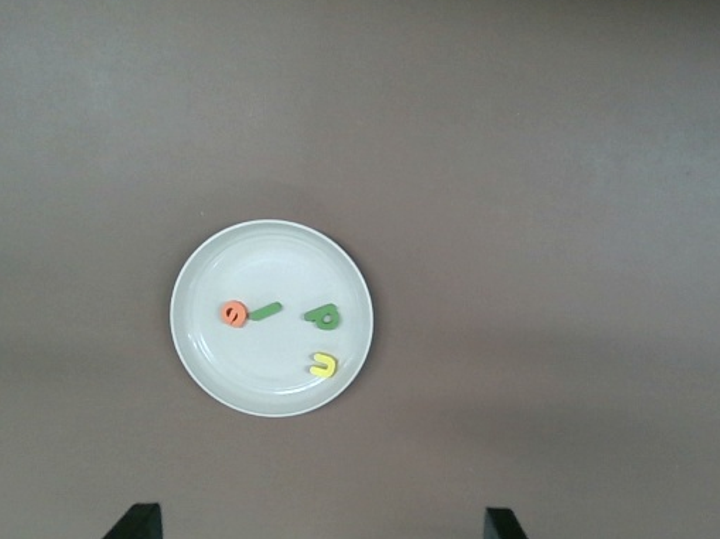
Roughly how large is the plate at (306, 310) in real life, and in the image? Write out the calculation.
True span ≈ 19.9 cm
Opposite edges: (170, 318), (372, 318)
Apparent span = 372 - 170 = 202 px
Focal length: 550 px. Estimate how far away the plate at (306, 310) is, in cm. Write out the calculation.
Distance from the camera = focal length · true span / apparent span = 550 · 19.9 / 202 = 54.2 cm
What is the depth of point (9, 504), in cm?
60.5
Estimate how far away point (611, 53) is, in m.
0.511
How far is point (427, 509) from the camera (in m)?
0.607
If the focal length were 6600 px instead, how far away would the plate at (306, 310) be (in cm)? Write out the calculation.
Distance from the camera = focal length · true span / apparent span = 6600 · 19.9 / 202 = 650.2 cm
